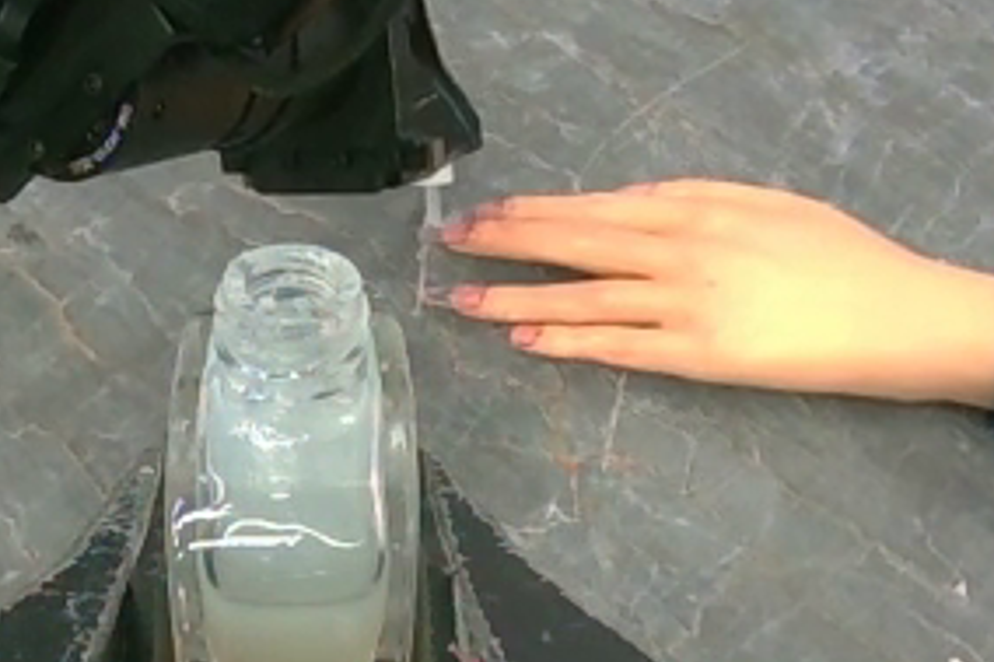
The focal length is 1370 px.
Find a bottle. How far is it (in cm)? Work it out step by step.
Position in the image: (292, 485)
Edges: (169, 516), (414, 516)
Apparent span = 414 − 169 = 245 px
True span ≈ 2.0 cm
Distance = focal length × true span / apparent span = 1370 × 2.0 / 245 = 11.2 cm
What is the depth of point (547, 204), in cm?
50.2
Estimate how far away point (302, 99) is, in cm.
38.2
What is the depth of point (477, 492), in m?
0.457
